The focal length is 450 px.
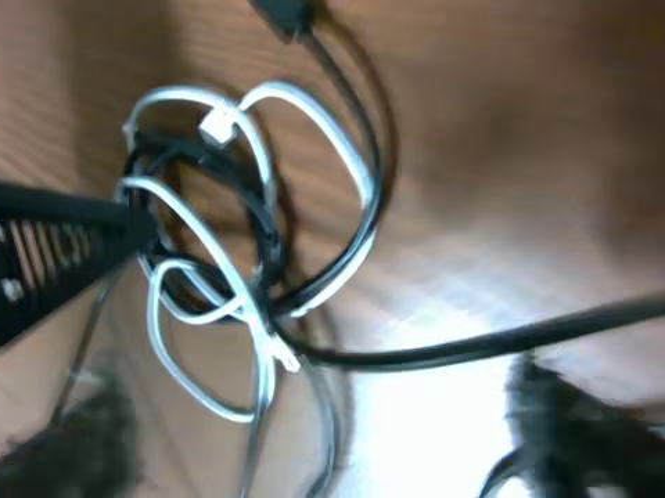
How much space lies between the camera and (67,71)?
0.805ft

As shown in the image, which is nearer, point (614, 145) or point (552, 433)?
point (552, 433)

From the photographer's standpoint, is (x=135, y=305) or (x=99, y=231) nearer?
(x=99, y=231)

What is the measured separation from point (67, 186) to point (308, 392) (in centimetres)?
19.5

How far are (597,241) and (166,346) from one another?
0.669 feet

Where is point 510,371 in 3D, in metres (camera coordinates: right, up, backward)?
(0.057, -0.039, -0.147)

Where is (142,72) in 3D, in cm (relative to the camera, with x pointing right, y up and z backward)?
(-9.3, 8.6, -21.3)

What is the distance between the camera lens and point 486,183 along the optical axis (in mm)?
141

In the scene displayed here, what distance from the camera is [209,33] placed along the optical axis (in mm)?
187

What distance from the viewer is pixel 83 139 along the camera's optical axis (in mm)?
247

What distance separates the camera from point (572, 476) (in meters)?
0.07

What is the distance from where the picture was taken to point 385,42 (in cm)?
15.0

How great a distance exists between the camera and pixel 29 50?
26.3 centimetres

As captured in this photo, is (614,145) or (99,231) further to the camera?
(99,231)

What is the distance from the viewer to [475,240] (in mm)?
146

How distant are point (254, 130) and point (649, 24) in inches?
5.11

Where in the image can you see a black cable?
[493, 339]

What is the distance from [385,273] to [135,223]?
4.48 inches
